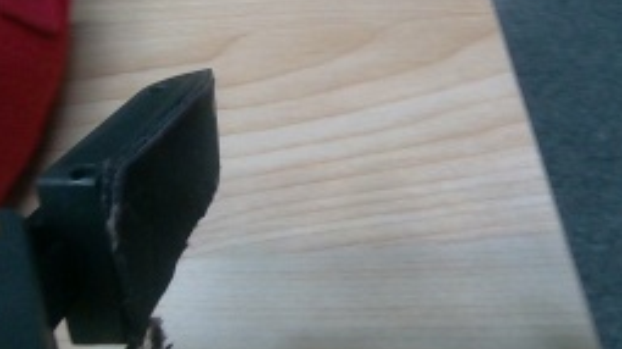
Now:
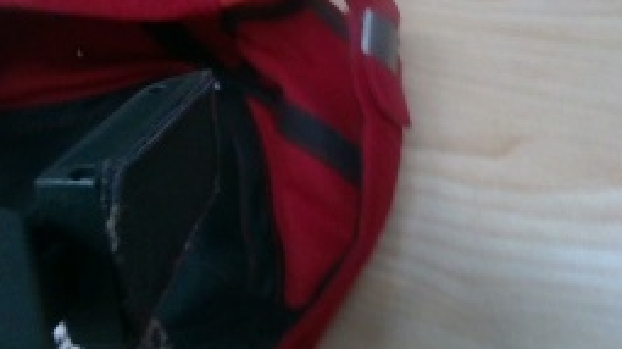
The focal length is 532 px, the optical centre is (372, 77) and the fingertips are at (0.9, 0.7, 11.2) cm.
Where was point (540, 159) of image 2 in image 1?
[259, 51]
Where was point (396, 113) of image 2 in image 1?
[38, 18]
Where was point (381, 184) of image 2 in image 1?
[2, 97]
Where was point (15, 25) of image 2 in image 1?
out of view
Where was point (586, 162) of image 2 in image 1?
[311, 42]
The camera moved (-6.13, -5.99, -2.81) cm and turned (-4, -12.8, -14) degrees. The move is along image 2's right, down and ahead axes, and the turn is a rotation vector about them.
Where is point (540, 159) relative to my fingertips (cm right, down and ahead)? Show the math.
In image 1: (259, 51)
Lens distortion: small
With the camera's turn undone = (259, 51) rotated by (4, 12.8, 14) degrees = (392, 3)
Disparity in y = 3 - 159 = -156 px
Pixels from centre = 3 - 77 = -74 px
Depth = (focal length * move down - pixels from centre * move ahead) / disparity = (532 * (-5.99) - (-74) * (-2.81)) / (-156) = (-3186.68 - 207.94) / (-156) = -3394.62 / (-156) = 21.8 cm
Right of the camera = (x - centre x) * depth / focal length = (540 - 372) * 21.8 / 532 = 6.9 cm
Down from the camera = (y - centre y) * depth / focal length = (159 - 77) * 21.8 / 532 = 3.4 cm
Offset = (right, down, depth) - fingertips = (6.9, 3.4, 21.8) - (0.9, 0.7, 11.2) = (6.0, 2.7, 10.6) cm
Between the fingers? no
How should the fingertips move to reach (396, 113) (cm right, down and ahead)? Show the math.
In image 1: (38, 18)
Lens distortion: small
With the camera's turn undone = (38, 18) rotated by (4, 12.8, 14) degrees = (207, -71)
Disparity in x = 207 - 396 = -189 px
Pixels from centre = 207 - 372 = -165 px
Depth = (focal length * move right - pixels from centre * move ahead) / disparity = (532 * (-6.13) - (-165) * (-2.81)) / (-189) = (-3261.16 - 463.65) / (-189) = -3724.81 / (-189) = 19.7 cm
Right of the camera = (x - centre x) * depth / focal length = (396 - 372) * 19.7 / 532 = 0.9 cm
Down from the camera = (y - centre y) * depth / focal length = (113 - 77) * 19.7 / 532 = 1.3 cm
Offset = (right, down, depth) - fingertips = (0.9, 1.3, 19.7) - (0.9, 0.7, 11.2) = (0.0, 0.6, 8.5) cm
Between the fingers? no
